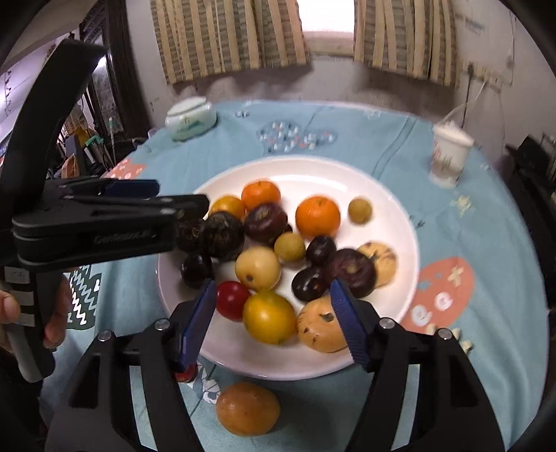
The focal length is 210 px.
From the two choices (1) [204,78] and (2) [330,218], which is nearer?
(2) [330,218]

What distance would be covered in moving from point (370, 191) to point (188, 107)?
1.476 feet

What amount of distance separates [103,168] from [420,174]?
2.938m

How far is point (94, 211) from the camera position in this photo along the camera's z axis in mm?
66

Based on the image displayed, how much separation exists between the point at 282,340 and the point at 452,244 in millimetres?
213

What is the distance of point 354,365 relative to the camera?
13.1cm

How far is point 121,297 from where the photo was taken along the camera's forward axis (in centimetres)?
19.8

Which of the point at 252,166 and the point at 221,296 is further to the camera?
the point at 252,166

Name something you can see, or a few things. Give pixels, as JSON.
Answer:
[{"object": "light blue patterned tablecloth", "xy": [469, 347]}]

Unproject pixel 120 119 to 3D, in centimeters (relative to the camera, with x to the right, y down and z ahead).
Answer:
(-113.2, -79.1, 110.9)

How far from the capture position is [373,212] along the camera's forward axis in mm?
220

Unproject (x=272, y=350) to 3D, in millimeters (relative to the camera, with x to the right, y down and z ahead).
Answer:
(-2, 96, 146)

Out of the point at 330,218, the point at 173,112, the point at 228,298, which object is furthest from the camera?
the point at 173,112

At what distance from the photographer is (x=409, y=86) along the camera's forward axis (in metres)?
0.668

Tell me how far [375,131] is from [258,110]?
1.014 feet

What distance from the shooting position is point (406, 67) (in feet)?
1.688

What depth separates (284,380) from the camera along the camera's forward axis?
0.114 metres

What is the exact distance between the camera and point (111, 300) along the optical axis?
19.1 cm
